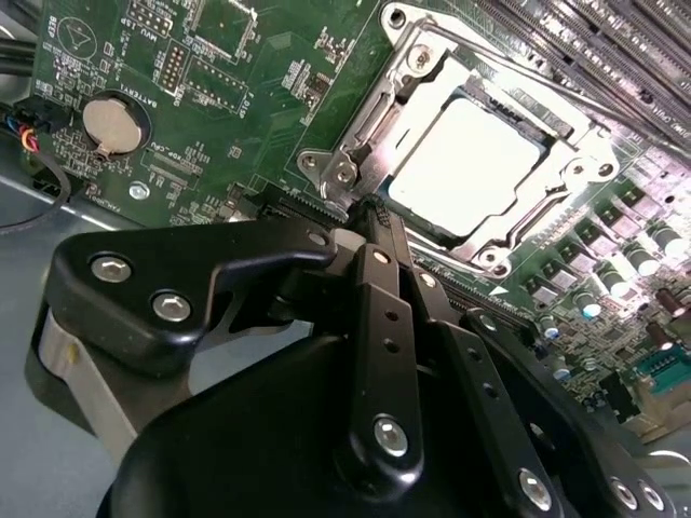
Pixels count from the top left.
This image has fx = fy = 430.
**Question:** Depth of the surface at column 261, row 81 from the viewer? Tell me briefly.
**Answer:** Maybe 14 cm.

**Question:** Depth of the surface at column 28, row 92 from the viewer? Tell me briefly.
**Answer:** Maybe 16 cm.

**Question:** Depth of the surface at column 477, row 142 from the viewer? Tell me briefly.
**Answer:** Maybe 15 cm.

